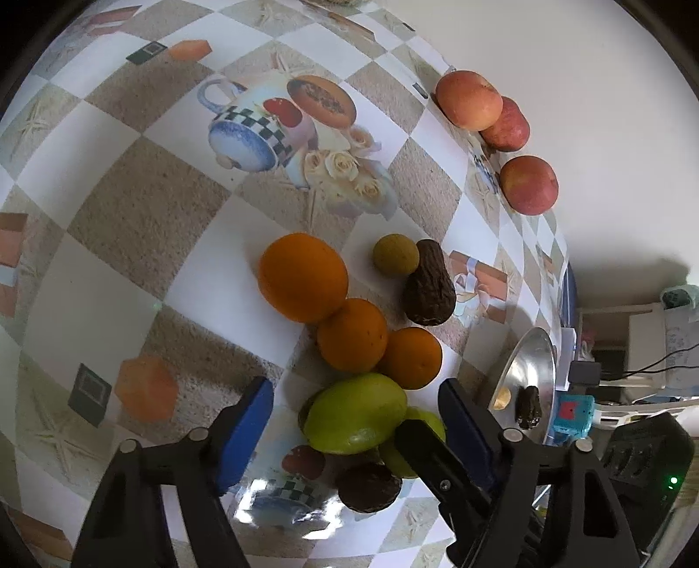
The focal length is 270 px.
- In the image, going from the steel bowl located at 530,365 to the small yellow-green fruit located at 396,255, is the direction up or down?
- Up.
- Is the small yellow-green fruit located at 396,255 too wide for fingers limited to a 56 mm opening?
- No.
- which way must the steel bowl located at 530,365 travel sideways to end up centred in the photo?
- Left.
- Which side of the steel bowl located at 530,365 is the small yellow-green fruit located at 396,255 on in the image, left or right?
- Left.
